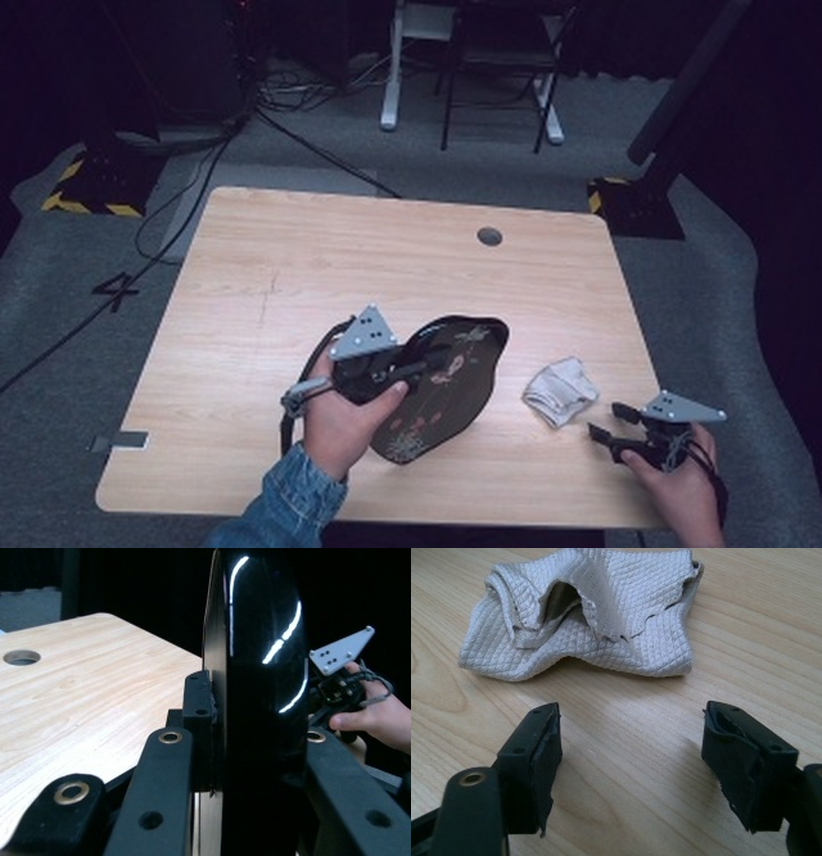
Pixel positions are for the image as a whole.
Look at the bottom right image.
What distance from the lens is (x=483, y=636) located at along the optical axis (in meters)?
0.119

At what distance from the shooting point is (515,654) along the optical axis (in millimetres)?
123

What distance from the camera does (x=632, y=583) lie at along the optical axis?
14.5 cm

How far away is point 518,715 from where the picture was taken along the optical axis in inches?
4.55

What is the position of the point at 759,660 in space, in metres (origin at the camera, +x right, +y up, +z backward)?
(0.068, 0.020, -0.134)

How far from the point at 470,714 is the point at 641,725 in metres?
0.072

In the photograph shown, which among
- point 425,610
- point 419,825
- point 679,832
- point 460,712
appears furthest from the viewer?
point 425,610

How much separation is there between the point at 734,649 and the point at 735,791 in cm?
8.2

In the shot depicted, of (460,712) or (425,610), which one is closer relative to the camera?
(460,712)

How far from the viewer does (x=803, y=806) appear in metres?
0.062

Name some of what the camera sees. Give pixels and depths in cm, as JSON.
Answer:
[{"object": "cloth", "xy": [594, 619], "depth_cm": 9.1}]

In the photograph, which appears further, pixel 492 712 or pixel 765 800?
pixel 492 712

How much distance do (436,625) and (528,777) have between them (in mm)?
123

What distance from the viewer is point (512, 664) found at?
12.0 cm

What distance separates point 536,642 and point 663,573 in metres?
0.071

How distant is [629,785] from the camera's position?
0.101 metres

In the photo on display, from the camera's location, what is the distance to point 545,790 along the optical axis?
73mm

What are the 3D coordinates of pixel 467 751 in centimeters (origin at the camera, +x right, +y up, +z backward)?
(-5.9, -1.9, -10.7)
